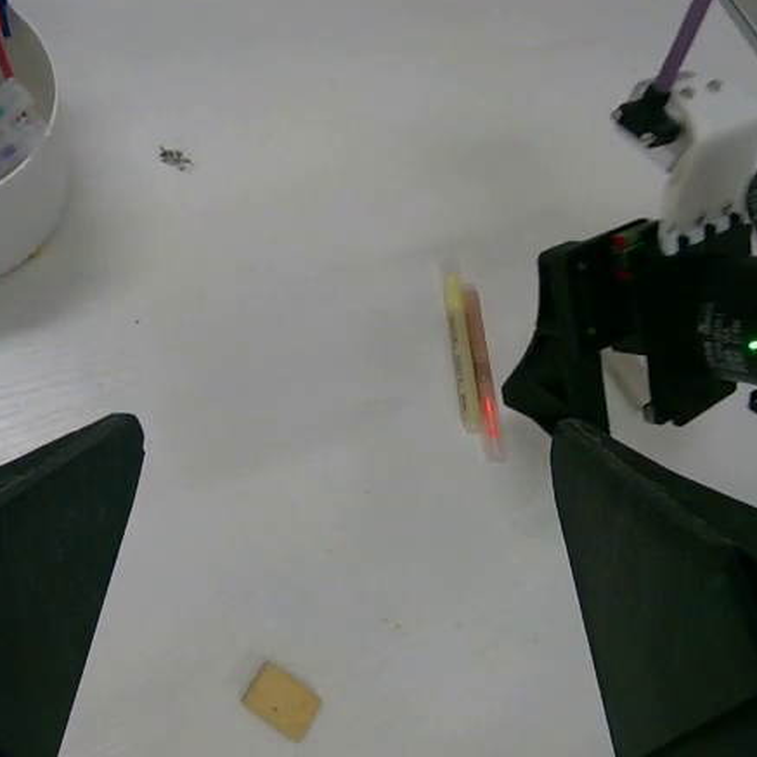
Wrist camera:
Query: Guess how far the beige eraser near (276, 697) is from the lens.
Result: Somewhere near 32.3cm.
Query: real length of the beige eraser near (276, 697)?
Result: Roughly 3.5cm.
